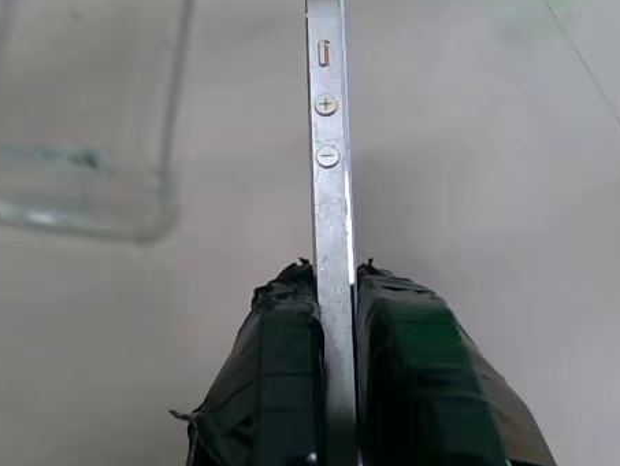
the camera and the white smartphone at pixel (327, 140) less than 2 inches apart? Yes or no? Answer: no
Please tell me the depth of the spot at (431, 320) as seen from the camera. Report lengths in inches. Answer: 2.7
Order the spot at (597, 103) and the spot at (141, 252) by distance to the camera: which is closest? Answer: spot at (141, 252)
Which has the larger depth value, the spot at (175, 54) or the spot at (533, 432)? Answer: spot at (175, 54)
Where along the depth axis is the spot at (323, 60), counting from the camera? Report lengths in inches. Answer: 3.8
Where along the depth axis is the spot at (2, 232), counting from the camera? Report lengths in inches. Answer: 5.7
